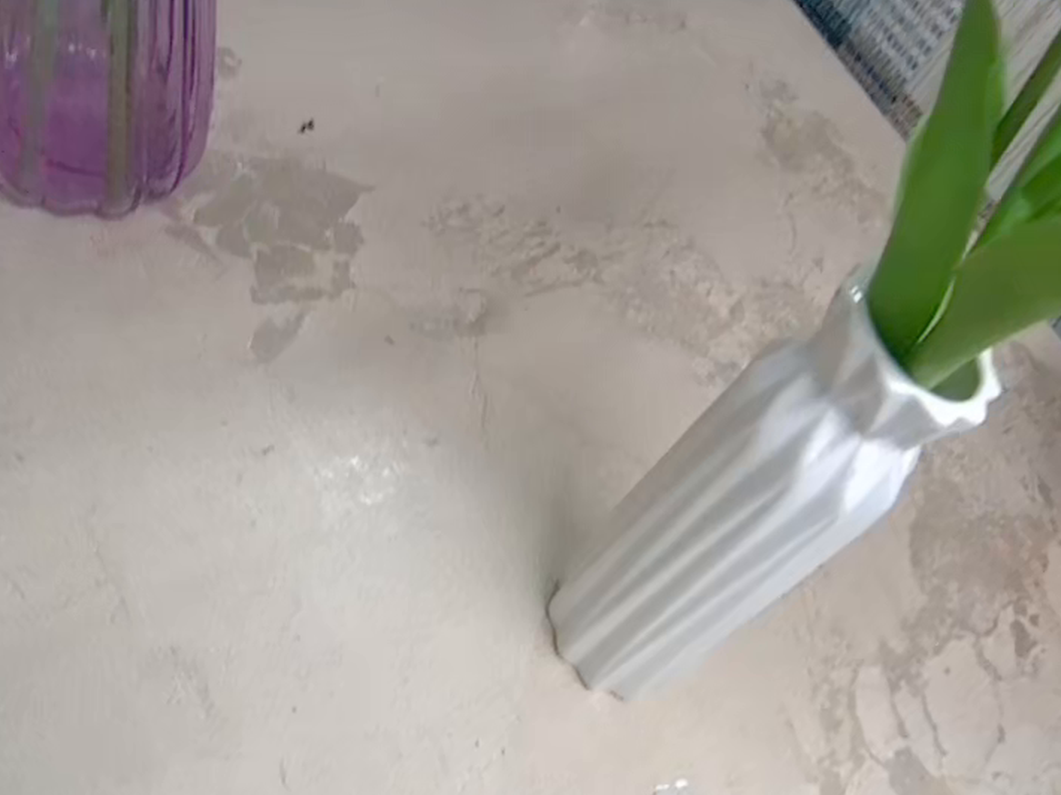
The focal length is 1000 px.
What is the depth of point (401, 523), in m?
0.399
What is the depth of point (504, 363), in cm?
46.2
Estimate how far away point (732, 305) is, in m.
0.552
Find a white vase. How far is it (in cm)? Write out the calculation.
Pixel: (786, 472)
Endpoints: (694, 425), (826, 561)
Apparent span = sqrt((826 - 694)^2 + (561 - 425)^2) = 190 px
Actual span ≈ 5.7 cm
Distance = focal length * actual span / apparent span = 1000 * 5.7 / 190 = 30.0 cm
